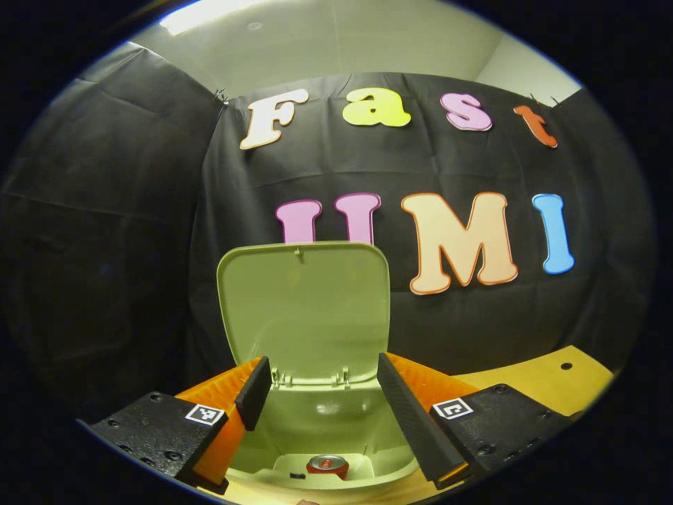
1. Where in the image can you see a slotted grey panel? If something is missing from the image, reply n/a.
n/a
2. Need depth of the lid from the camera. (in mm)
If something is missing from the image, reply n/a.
235 millimetres.
